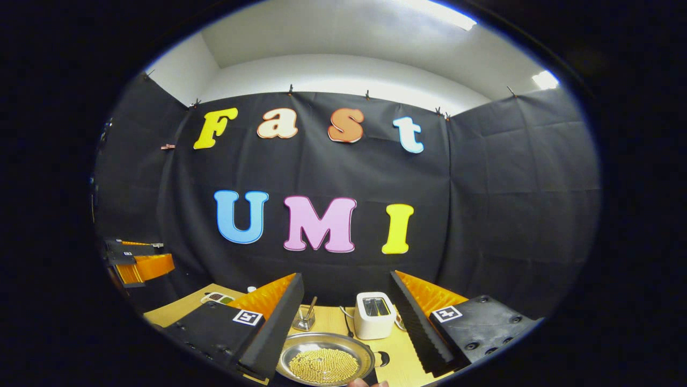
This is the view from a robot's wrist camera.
Need depth of the surface at <454, 135> from the camera.
approx. 1029 mm
What depth would a depth sensor at the camera report for the surface at <322, 284>?
approx. 828 mm
The surface at <419, 237>: more than 400 mm from the lens or not?
yes
In this picture, how far from the camera is the surface at <436, 210>?
approx. 957 mm
Which one is less deep in the scene, the surface at <483, 229> or the surface at <296, 114>?
the surface at <483, 229>
